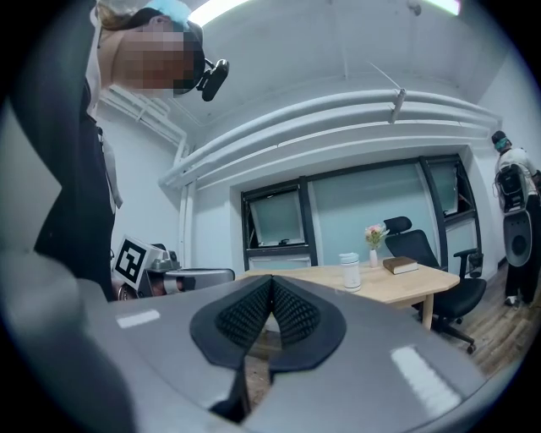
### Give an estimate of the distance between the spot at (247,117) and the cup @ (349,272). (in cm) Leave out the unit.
225

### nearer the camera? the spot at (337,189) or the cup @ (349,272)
cup @ (349,272)

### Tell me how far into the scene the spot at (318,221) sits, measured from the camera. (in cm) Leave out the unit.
150

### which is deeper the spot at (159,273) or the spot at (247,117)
spot at (247,117)

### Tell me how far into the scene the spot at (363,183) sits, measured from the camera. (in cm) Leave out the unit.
135

